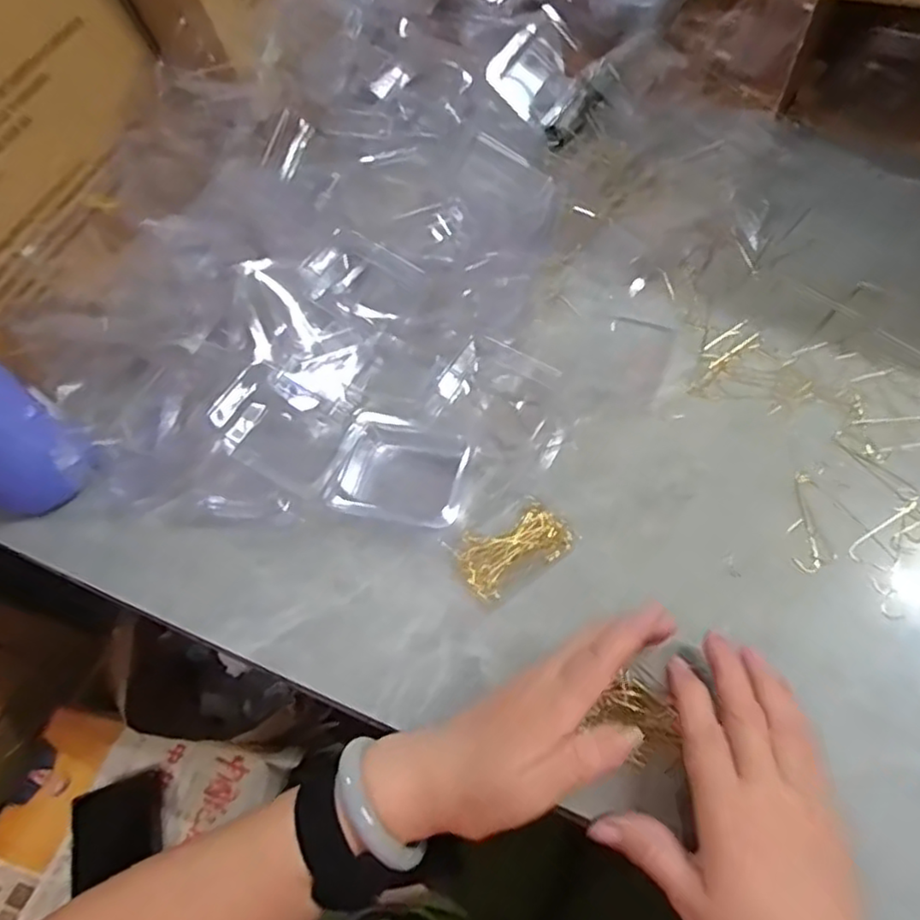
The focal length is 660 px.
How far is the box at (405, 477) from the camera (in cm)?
44.5
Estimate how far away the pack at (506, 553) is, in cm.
41.3
